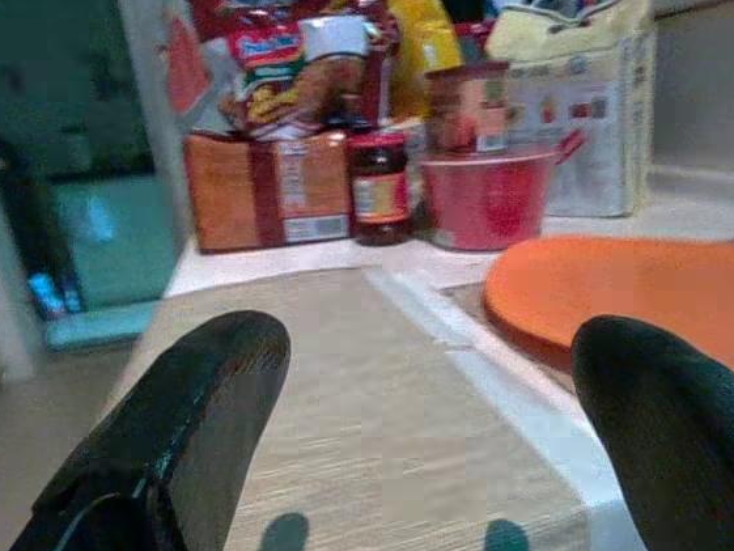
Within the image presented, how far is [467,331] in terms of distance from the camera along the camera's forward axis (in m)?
0.309

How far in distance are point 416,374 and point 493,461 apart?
76 mm

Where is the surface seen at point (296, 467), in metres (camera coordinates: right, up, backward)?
(-0.027, -0.073, -0.200)

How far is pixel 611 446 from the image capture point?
0.089 m

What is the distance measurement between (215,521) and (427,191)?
1.465ft

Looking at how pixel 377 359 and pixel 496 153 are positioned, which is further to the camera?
pixel 496 153

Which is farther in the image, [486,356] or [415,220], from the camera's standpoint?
[415,220]

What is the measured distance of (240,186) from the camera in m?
0.540

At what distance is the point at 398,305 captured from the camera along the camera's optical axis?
0.361 m

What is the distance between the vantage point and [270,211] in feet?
1.807

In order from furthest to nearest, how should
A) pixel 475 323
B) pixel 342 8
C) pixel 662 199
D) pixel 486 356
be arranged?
pixel 662 199 → pixel 342 8 → pixel 475 323 → pixel 486 356

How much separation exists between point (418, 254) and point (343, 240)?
0.353 feet

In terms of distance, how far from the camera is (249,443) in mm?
88

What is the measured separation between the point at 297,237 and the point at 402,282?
185 millimetres

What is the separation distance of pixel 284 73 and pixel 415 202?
0.595 feet

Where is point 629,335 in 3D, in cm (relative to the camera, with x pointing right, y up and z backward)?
(4.3, -1.0, -8.5)

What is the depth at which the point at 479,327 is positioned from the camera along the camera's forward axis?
311mm

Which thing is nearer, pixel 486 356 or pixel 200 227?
pixel 486 356

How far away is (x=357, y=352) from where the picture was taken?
0.966ft

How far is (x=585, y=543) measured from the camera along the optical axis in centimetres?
16.5

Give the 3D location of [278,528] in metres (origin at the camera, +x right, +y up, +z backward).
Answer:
(-0.029, -0.083, -0.172)

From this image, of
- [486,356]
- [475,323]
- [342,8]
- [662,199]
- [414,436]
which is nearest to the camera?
[414,436]

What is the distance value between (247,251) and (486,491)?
0.431m
